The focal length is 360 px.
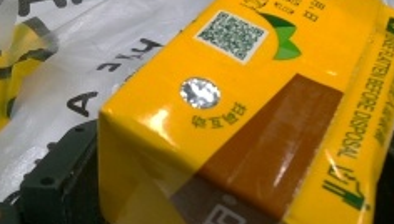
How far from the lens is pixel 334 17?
7.1cm

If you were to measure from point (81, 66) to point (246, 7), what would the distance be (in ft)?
0.415

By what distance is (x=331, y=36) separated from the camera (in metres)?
0.067

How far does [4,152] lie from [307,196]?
148mm

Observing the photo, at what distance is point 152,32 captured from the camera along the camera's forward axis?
20.6 cm

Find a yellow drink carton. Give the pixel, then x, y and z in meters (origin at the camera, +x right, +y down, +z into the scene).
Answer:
(239, 146), at (0.005, 0.004, 0.045)

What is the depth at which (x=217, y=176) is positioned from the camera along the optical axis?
1.67 inches

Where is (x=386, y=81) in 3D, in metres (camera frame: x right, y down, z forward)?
(0.032, -0.005, 0.063)

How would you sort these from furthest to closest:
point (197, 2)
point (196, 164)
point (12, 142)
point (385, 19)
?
point (197, 2) → point (12, 142) → point (385, 19) → point (196, 164)

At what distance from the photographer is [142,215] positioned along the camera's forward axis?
0.060 meters

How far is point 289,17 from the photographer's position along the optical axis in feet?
0.223

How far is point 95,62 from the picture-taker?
0.587 ft

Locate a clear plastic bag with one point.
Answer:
(45, 39)

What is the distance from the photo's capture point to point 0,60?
169 millimetres

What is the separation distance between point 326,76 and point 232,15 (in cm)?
1.9

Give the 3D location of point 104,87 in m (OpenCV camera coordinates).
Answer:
(-0.042, -0.011, 0.166)

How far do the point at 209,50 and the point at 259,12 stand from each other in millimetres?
18

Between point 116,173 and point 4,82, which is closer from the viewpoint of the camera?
point 116,173

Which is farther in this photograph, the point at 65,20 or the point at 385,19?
the point at 65,20
